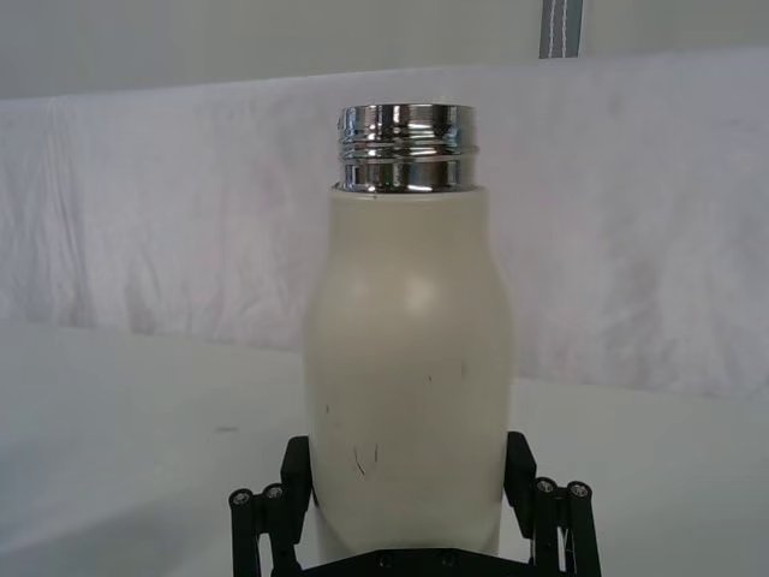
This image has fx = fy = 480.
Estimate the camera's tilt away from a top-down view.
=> 76 degrees.
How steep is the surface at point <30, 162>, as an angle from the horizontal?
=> 89 degrees.
